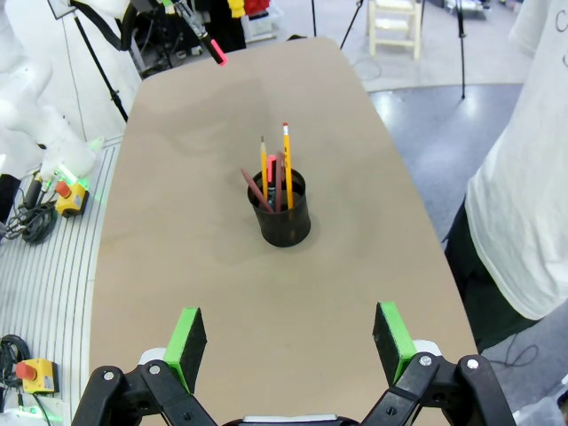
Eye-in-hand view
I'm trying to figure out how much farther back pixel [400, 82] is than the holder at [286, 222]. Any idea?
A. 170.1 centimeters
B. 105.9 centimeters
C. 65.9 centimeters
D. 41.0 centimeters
A. 170.1 centimeters

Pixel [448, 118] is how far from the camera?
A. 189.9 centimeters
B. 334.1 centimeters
A. 189.9 centimeters

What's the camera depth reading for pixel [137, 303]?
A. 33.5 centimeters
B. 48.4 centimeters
B. 48.4 centimeters

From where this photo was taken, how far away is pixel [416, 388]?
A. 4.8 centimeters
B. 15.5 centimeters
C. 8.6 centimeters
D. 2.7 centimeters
C. 8.6 centimeters

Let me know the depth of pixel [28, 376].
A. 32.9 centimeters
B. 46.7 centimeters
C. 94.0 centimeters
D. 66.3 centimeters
B. 46.7 centimeters

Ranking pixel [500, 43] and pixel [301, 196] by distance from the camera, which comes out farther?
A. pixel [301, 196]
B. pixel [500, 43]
B. pixel [500, 43]

